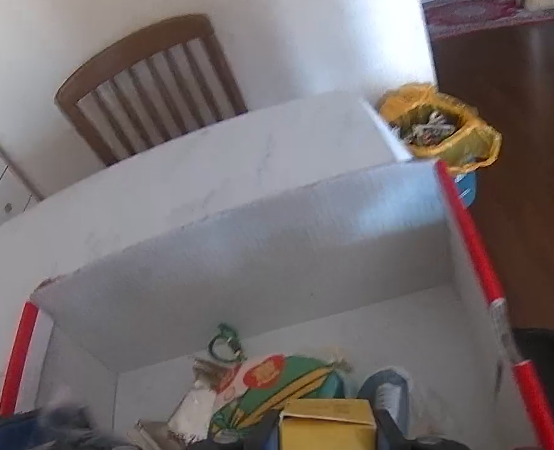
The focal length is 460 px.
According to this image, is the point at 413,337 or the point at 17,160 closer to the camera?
the point at 413,337

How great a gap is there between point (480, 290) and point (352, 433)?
92mm

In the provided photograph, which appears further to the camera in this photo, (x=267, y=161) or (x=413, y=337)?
(x=267, y=161)

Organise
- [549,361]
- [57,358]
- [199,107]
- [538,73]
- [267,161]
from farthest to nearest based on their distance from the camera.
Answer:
[538,73] > [199,107] > [549,361] > [267,161] > [57,358]

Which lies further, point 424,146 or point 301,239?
point 424,146

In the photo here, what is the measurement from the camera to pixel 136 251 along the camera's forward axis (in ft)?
0.880

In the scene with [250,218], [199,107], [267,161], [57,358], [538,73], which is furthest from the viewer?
[538,73]

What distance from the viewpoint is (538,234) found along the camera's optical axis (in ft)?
3.814

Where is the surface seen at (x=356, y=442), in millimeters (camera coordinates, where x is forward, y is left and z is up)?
(113, -21, -58)

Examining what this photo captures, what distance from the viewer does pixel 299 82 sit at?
1264 mm

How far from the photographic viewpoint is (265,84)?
1258 millimetres

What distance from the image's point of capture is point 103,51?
106.6cm

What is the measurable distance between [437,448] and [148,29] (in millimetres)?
1148

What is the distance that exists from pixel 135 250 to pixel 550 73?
2015 millimetres

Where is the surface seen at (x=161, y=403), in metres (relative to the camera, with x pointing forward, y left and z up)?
(0.311, 0.087, -0.126)

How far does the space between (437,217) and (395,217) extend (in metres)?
0.024

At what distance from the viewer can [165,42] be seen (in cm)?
105.9

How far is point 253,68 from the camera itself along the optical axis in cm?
122.4

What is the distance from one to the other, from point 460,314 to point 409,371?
5.0cm

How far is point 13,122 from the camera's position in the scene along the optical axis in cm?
122.0

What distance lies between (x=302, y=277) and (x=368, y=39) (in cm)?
107.5

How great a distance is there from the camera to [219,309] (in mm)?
303

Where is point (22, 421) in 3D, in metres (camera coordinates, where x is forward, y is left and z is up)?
(0.172, 0.118, -0.081)
